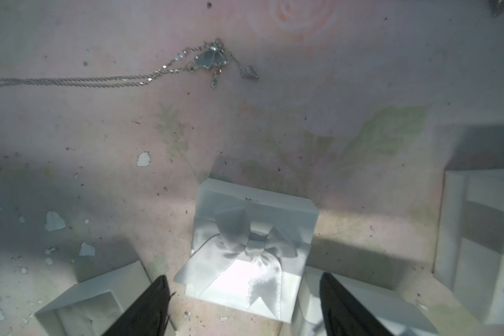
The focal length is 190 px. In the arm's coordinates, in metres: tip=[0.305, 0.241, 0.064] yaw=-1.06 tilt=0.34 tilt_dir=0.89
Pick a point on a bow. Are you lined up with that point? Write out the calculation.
Bow: pixel (234, 240)
Going straight down, the gripper lands at: (246, 254)
Error right in the image ≈ -0.006 m
Error up in the image ≈ 0.009 m
Image right, in the arm's axes = (cos(yaw), sin(yaw)) = (cos(-1.06), sin(-1.06)) = (0.489, -0.872)
Image up, in the arm's axes = (-sin(yaw), cos(yaw)) = (0.872, 0.489)
Move = error right × image right + error up × image up = -0.006 × (0.489, -0.872) + 0.009 × (0.872, 0.489) = (0.005, 0.010) m
New position = tip + move = (0.305, 0.241) + (0.005, 0.010) = (0.310, 0.251) m
Distance to move = √(0.005² + 0.010²) = 0.011 m
Lined up (within 0.02 m)? 0.011 < 0.02, so yes
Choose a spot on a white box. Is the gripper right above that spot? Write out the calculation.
White box: pixel (89, 307)
Going straight down, the gripper lands at: (246, 254)
Error right in the image ≈ -0.119 m
Error up in the image ≈ -0.050 m
Image right, in the arm's axes = (cos(yaw), sin(yaw)) = (cos(-1.06), sin(-1.06)) = (0.489, -0.872)
Image up, in the arm's axes = (-sin(yaw), cos(yaw)) = (0.872, 0.489)
Move = error right × image right + error up × image up = -0.119 × (0.489, -0.872) + (-0.050) × (0.872, 0.489) = (-0.102, 0.079) m
New position = tip + move = (0.305, 0.241) + (-0.102, 0.079) = (0.203, 0.320) m
Distance to move = √((-0.102)² + 0.079²) = 0.129 m
Lined up (within 0.02 m)? 0.129 ≥ 0.02, so no
